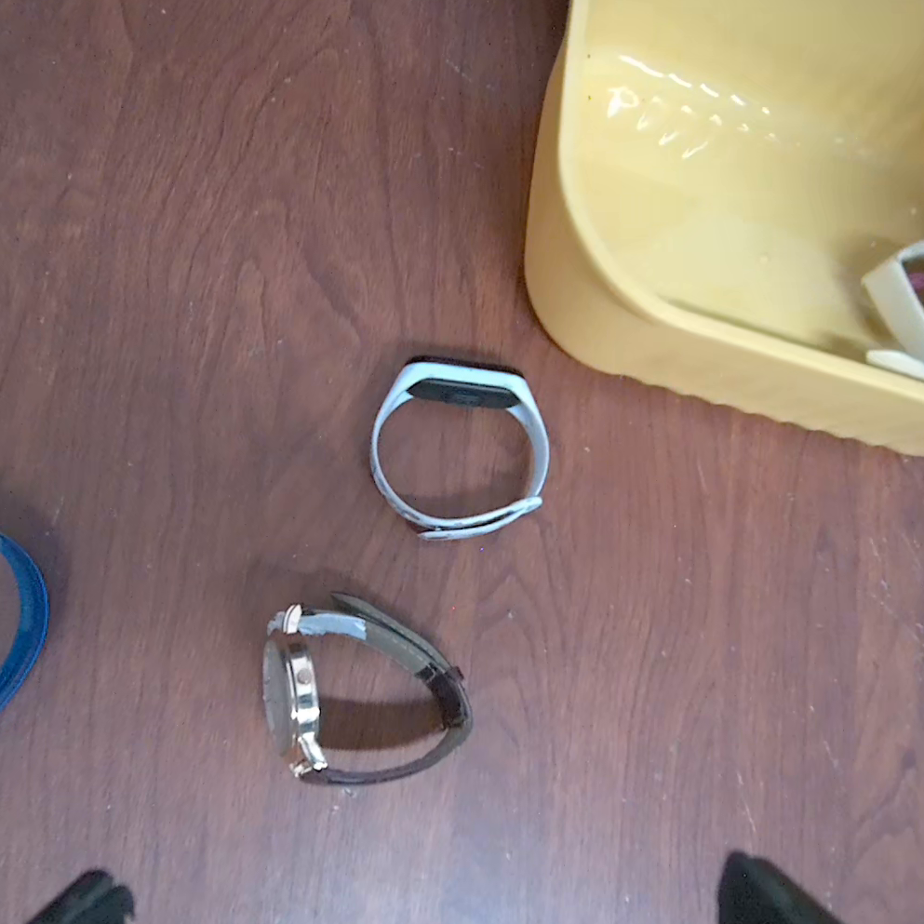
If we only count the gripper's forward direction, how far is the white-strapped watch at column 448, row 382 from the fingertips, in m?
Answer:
approximately 0.163 m
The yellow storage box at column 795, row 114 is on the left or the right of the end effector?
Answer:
right
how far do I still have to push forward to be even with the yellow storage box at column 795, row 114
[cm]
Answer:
approximately 27.5 cm
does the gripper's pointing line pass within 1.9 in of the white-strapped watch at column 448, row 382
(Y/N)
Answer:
Y
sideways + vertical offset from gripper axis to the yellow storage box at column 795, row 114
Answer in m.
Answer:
right: 0.167 m, up: 0.115 m
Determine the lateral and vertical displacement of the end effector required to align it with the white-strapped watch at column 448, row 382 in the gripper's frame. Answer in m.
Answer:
right: 0.005 m, up: 0.027 m
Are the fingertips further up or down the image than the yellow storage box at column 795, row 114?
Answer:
down
